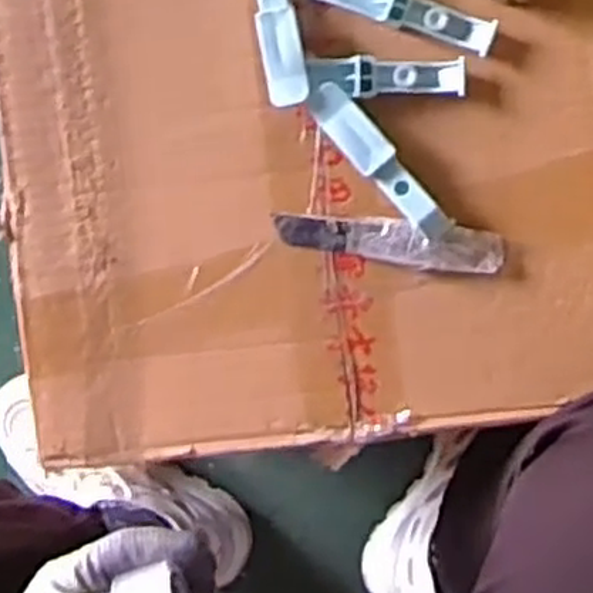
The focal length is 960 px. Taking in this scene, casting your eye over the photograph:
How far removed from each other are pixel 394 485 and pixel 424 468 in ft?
0.111

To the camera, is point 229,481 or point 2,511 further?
point 229,481

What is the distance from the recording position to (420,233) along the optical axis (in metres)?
0.506

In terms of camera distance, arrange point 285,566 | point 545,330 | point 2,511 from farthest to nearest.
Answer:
point 285,566, point 2,511, point 545,330

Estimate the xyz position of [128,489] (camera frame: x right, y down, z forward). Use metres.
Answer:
(-0.137, 0.157, 0.785)

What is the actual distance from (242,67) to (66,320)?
168mm

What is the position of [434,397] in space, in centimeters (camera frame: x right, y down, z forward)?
(7.4, 5.4, 52.7)

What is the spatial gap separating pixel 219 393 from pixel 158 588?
0.359ft

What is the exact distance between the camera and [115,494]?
0.773 metres

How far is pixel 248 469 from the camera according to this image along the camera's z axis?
0.870m

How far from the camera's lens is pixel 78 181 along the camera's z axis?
52.0cm

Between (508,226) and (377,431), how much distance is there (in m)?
0.129

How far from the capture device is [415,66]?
1.639ft

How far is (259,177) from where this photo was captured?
51.9cm

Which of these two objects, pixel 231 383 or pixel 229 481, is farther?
pixel 229 481

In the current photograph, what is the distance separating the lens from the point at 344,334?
0.526m

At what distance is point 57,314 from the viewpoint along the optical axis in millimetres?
526

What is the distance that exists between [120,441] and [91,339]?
5.9cm

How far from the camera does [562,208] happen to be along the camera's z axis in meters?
0.512

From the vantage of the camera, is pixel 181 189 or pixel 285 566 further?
pixel 285 566

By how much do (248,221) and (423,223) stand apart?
0.093 meters

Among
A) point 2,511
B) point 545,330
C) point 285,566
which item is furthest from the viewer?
point 285,566

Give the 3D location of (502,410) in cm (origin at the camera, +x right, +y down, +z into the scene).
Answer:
(11.0, 6.0, 52.5)
